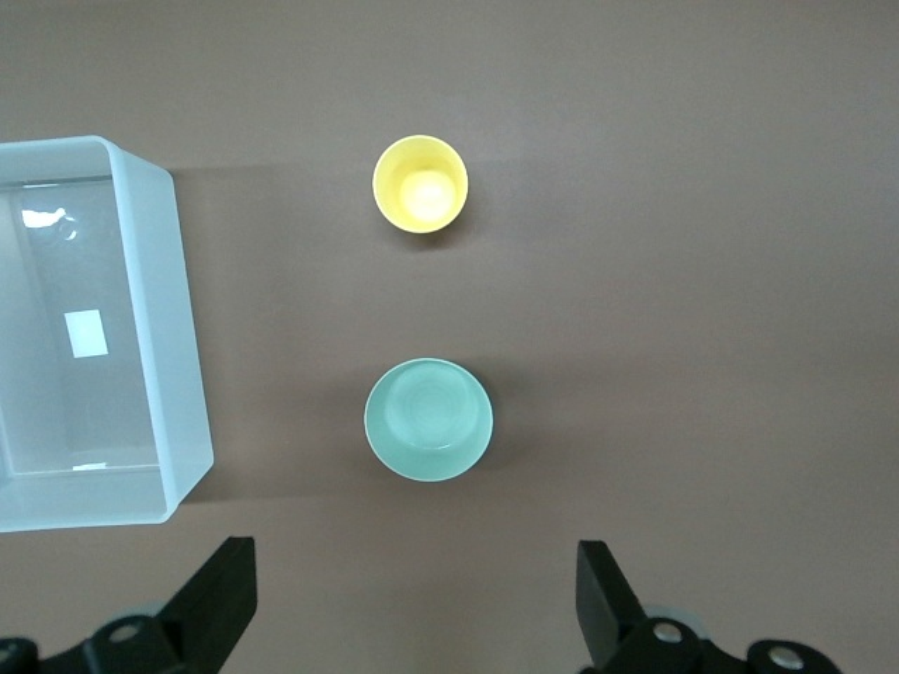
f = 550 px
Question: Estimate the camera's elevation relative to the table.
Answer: 531 mm

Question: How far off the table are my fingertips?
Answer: 380 mm

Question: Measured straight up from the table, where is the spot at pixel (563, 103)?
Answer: 0 mm

